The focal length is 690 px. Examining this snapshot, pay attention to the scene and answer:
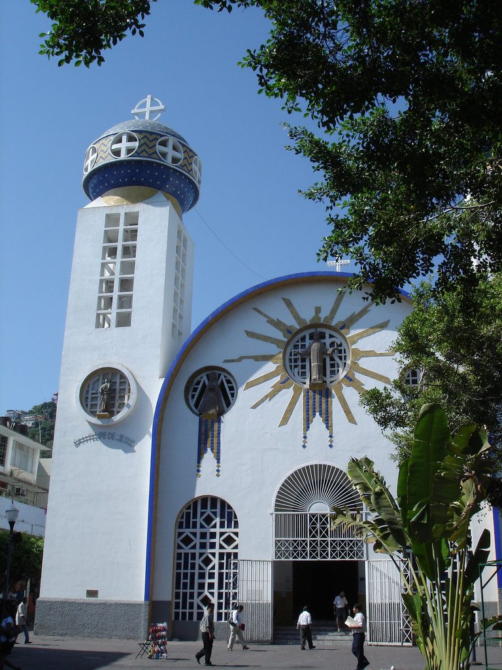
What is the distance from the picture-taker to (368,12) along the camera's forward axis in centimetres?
761

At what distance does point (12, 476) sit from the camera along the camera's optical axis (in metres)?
33.9

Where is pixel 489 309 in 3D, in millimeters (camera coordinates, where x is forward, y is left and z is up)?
(11305, -3899, 412)

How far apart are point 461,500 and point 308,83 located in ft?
19.5

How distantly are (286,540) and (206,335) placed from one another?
232 inches

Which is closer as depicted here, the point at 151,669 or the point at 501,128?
the point at 501,128

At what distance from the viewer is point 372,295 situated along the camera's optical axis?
30.1 ft

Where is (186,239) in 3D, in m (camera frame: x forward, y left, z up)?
(21.95, 2.05, 3.02)

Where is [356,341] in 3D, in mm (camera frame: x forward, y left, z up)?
(18094, -2765, -180)

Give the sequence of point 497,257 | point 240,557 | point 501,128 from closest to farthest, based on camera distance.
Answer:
point 501,128 < point 497,257 < point 240,557

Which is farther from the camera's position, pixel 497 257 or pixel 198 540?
pixel 198 540

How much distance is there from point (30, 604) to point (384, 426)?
1689cm

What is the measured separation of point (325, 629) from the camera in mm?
16906

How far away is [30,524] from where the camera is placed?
102 ft

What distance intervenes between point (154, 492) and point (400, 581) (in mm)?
6280

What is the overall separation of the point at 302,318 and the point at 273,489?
4572mm

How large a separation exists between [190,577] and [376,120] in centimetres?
1227

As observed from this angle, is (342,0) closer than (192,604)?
Yes

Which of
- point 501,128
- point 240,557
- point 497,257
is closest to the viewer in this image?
point 501,128

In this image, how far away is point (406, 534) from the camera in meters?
9.59

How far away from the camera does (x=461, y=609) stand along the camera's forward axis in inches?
357

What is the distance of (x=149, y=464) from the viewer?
17812 mm

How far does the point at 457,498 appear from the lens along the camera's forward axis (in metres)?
8.97
